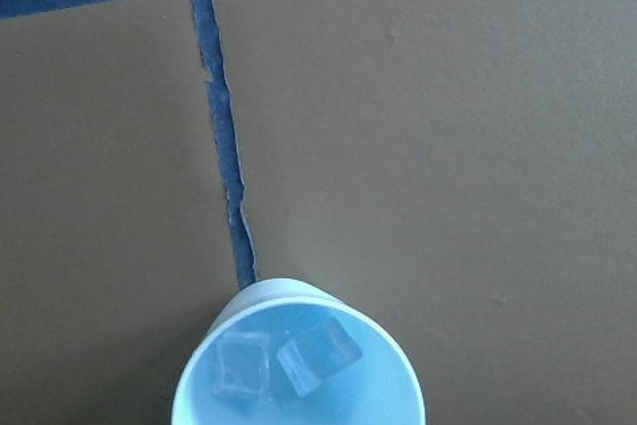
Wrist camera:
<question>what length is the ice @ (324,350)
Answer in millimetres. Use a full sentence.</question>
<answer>Measured end to end, the ice @ (324,350) is approximately 31 millimetres.</answer>
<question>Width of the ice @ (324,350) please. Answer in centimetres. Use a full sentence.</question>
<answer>Side to side, the width of the ice @ (324,350) is about 2.1 centimetres.</answer>
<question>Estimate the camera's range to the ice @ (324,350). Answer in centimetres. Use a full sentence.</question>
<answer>Along the camera's viewing axis, the ice @ (324,350) is 26.1 centimetres out.</answer>
